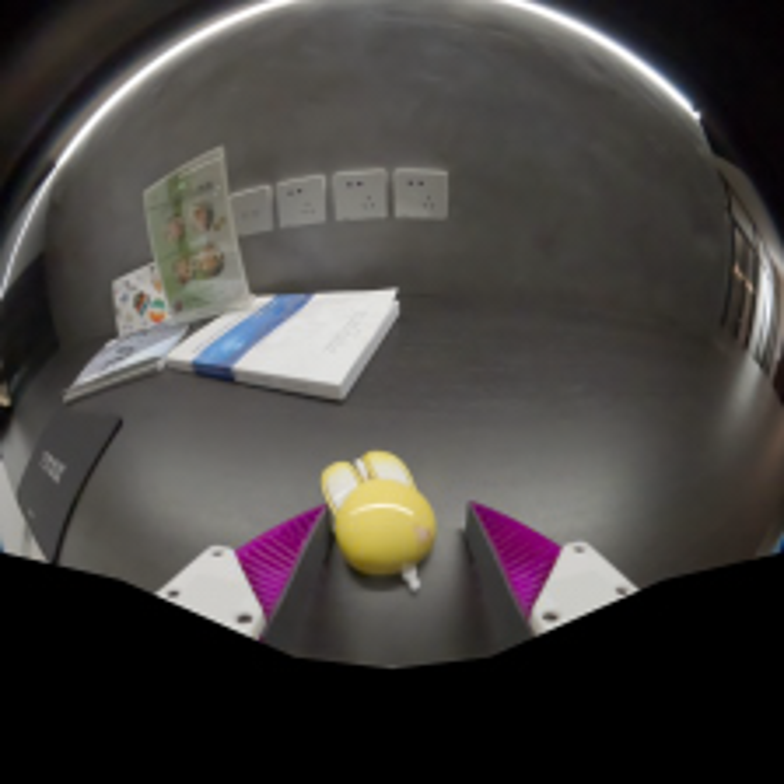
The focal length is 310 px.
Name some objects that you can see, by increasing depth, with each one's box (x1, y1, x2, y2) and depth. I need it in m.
1. yellow computer mouse: [322, 452, 438, 592]; 0.149 m
2. white book: [168, 290, 399, 399]; 0.352 m
3. thin booklet: [144, 150, 252, 322]; 0.389 m
4. white wall socket: [396, 168, 448, 220]; 0.431 m
5. white wall socket: [332, 168, 388, 220]; 0.433 m
6. white wall socket: [276, 175, 326, 228]; 0.438 m
7. white wall socket: [231, 186, 273, 234]; 0.445 m

